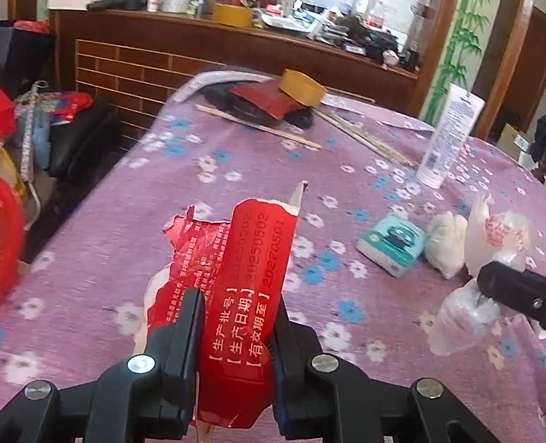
Q: What is the depth value of the spot at pixel (153,55) in cm? Number only.
A: 87.6
Q: Distance of the spot at pixel (168,111) from the lens in cm? Number only.
A: 48.3
Q: Which is further into the scene, the spot at pixel (55,4) or the spot at pixel (310,189)?
A: spot at pixel (55,4)
Q: Give me the depth of the spot at pixel (402,195). Measure in cm. Number only.
A: 44.6
